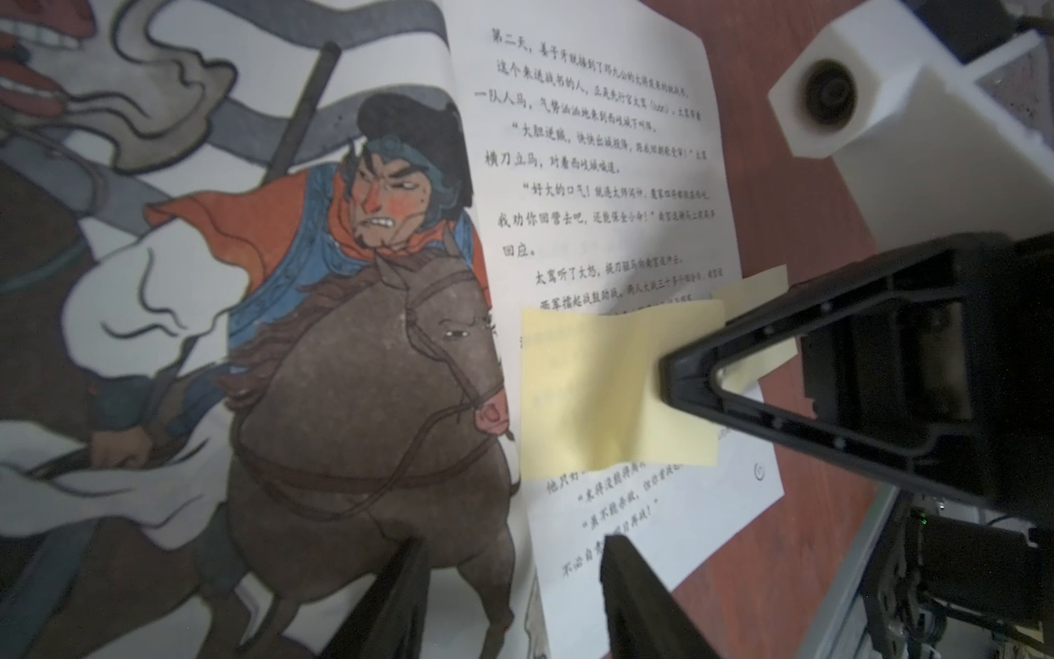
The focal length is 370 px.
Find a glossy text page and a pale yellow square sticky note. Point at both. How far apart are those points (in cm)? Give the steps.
Glossy text page: pixel (599, 171), depth ≈ 13.5 cm
Pale yellow square sticky note: pixel (594, 394), depth ≈ 13.0 cm
Gap in the image plane ≈ 7.6 cm
Depth gap = 13.5 − 13.0 = 0.5 cm
Distance = √(gap in the image plane² + depth gap²) = √(7.6² + 0.5²) = 7.6 cm
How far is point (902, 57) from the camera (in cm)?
9.6
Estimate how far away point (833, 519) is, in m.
0.251
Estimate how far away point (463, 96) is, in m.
0.105
